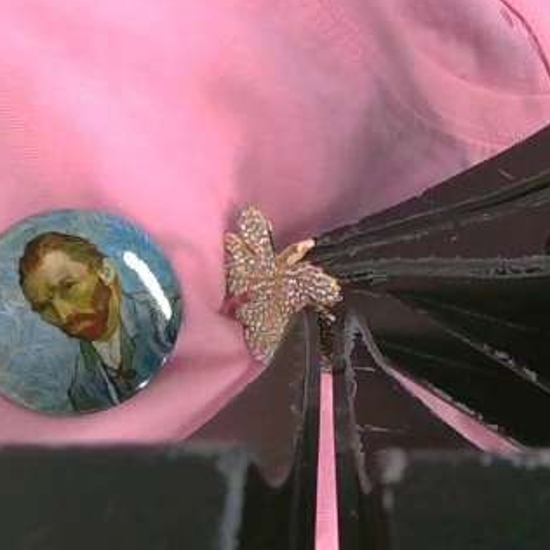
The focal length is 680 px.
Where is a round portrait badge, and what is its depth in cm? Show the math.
Position in the image: (73, 305)
Edge pixels: (73, 211), (73, 413)
Size in the image = 413 - 211 = 202 px
Physical size ~ 4.3 cm
Depth = focal length * physical size / size in the image = 680 * 4.3 / 202 = 14.5 cm
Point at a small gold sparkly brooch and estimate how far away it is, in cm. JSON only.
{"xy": [270, 286], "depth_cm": 16.2}
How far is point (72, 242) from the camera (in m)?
0.14
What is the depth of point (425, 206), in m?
0.15
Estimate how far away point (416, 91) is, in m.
0.19
